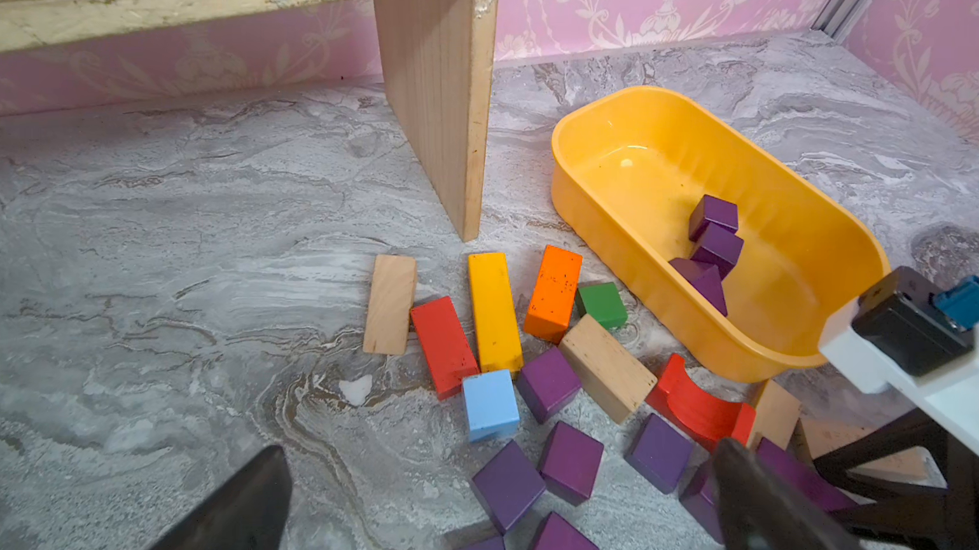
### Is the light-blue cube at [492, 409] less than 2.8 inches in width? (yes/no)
yes

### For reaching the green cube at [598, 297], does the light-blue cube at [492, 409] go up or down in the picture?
up

